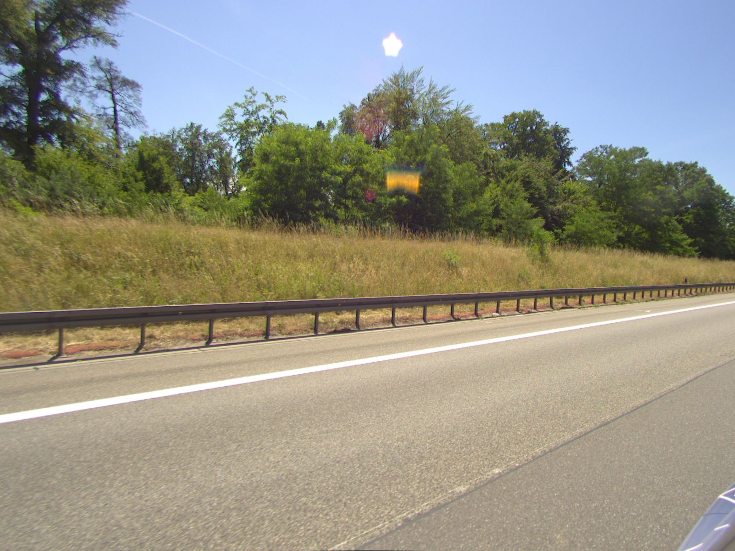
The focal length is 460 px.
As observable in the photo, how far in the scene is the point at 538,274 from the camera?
2242cm

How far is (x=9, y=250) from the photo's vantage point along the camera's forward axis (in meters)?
9.94

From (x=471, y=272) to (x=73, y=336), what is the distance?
50.0ft

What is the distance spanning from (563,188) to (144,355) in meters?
57.8

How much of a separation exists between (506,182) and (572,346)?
3895 cm

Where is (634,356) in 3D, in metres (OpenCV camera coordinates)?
(4.76, 1.38, 8.15)

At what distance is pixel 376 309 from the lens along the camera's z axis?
1437 centimetres

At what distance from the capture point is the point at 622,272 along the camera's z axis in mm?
28644

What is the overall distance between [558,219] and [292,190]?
36.8 m

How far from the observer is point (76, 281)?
10114mm

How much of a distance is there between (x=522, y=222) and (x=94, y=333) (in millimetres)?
38285

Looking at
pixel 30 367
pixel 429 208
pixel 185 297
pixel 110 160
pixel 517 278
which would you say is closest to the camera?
pixel 30 367

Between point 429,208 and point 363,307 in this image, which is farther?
point 429,208

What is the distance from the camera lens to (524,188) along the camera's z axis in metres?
45.3

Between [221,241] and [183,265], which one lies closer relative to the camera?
[183,265]

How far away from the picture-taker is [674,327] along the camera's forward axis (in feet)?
40.5

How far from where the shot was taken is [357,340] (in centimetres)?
999

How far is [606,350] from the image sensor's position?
8722 millimetres

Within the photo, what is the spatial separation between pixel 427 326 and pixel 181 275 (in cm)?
666

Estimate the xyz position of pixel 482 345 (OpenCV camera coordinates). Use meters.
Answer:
(2.32, 1.37, 9.26)

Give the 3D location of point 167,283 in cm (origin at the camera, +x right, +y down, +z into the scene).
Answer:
(-492, 20, 1125)

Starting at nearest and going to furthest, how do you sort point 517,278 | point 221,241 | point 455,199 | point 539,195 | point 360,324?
point 360,324
point 221,241
point 517,278
point 455,199
point 539,195
